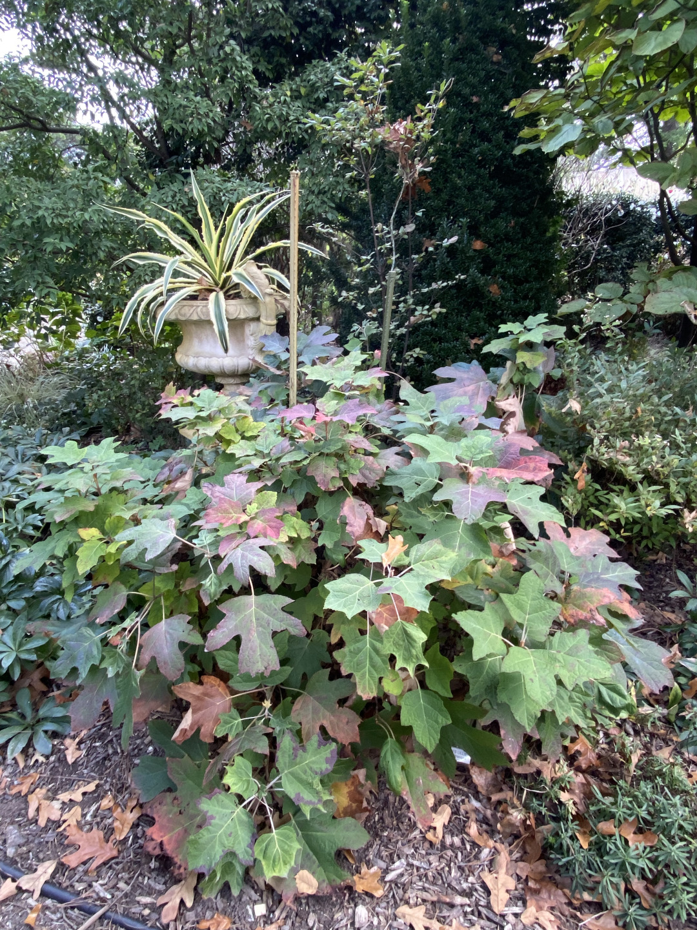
Tell me the distance from the viewpoint to the broad green leaf at pixel (255,630).
roughly 4.1 ft

In this picture, how far from the camera is the variegated agave plant at pixel (202,261)?
roughly 8.7 ft

What's the depth of the stone urn planter at pixel (239,335) in this frame?
roughly 8.7 ft

Estimate the camera's range to the agave leaf at pixel (219,317).
roughly 7.9 ft

What depth would a depth sensor at the camera report for the spot at pixel (471,176)?
roughly 8.8 ft

I'd like the distance from the camera to the spot at pixel (459,246).
roughly 8.8 ft

